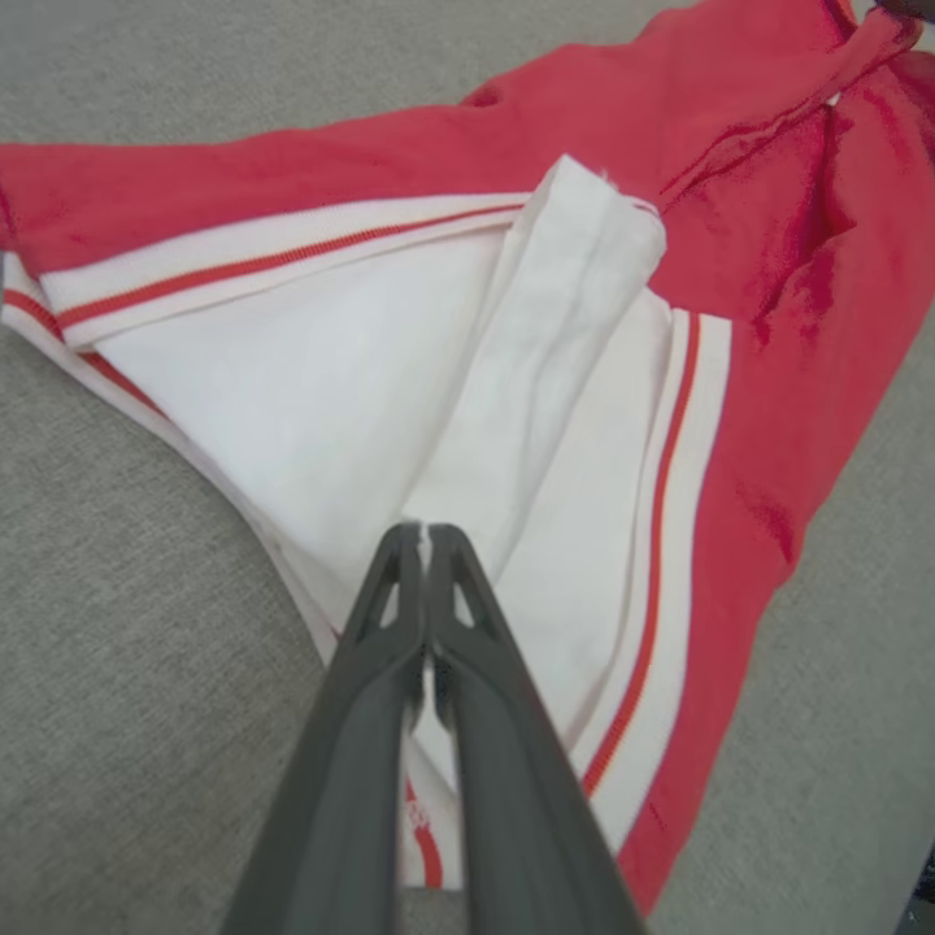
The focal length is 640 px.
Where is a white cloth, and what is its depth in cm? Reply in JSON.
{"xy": [336, 429], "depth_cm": 14.3}
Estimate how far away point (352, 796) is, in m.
0.061
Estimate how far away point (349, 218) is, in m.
0.157
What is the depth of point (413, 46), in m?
0.219
